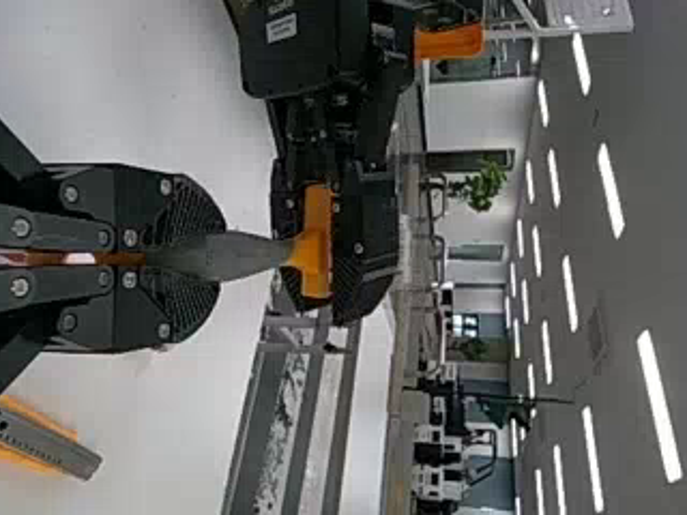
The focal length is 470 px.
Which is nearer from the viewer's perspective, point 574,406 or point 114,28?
point 114,28

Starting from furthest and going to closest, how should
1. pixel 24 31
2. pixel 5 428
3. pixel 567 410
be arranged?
pixel 567 410
pixel 24 31
pixel 5 428

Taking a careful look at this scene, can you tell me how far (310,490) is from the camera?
320.0 centimetres

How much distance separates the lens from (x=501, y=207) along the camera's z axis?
9.165 metres

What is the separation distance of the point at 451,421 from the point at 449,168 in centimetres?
535.1

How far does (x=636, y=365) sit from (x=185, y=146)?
16.758 ft

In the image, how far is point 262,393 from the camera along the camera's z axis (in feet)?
8.186

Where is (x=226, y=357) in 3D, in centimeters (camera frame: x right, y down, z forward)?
(-14.5, 12.5, 59.1)

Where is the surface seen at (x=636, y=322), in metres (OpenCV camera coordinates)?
(2.891, 0.648, 4.428)

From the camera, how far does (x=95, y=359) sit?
386 mm

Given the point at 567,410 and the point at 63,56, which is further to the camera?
the point at 567,410

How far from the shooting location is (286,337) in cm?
176.3

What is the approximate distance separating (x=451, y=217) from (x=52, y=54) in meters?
9.662

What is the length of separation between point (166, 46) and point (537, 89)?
873.1 cm

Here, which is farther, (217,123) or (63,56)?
(217,123)

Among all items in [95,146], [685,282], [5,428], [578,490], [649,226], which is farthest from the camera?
[578,490]

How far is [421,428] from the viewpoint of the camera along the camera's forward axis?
898.7cm

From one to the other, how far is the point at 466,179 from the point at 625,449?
5.671 meters

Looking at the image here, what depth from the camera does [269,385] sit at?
257.5cm

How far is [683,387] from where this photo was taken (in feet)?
11.313

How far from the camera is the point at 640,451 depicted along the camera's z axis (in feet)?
14.023

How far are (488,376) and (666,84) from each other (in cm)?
813.8

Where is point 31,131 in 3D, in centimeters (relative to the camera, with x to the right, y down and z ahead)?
(-21.6, -8.7, 33.2)
